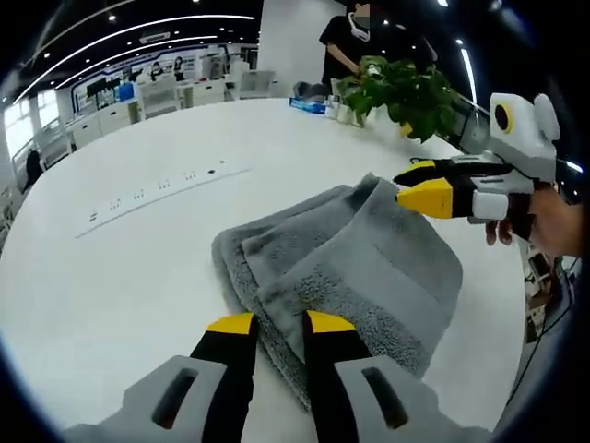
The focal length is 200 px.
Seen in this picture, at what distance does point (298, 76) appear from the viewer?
2.138m

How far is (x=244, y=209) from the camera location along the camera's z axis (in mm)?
220

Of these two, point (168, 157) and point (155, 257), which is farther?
point (168, 157)

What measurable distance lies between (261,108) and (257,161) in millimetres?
455

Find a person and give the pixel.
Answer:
(355, 37)

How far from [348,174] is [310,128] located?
9.60 inches

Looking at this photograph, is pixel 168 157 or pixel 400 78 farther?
pixel 400 78

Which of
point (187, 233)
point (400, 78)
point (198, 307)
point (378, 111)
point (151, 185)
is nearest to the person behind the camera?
point (198, 307)

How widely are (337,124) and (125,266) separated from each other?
654mm

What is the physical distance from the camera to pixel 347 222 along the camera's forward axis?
17.6cm

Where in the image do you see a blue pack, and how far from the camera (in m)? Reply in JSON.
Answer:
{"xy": [309, 104], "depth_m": 0.630}

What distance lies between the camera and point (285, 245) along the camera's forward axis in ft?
0.496

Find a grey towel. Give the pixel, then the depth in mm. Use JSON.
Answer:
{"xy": [359, 263], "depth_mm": 144}

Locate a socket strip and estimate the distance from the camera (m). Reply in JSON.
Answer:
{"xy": [157, 194], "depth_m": 0.224}

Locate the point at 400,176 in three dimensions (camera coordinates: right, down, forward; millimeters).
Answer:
(113, -49, 170)

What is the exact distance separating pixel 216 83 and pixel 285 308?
2.593 m

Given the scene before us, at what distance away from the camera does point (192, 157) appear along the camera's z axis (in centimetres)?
30.5

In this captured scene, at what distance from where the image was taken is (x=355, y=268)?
141mm

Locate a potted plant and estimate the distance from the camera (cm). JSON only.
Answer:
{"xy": [406, 92], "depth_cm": 35.4}

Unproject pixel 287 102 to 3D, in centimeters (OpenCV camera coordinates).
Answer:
(-0.7, -54.8, 75.7)

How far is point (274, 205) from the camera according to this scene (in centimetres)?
23.2

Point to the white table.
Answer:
(111, 286)

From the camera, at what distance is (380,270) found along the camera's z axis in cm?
14.2
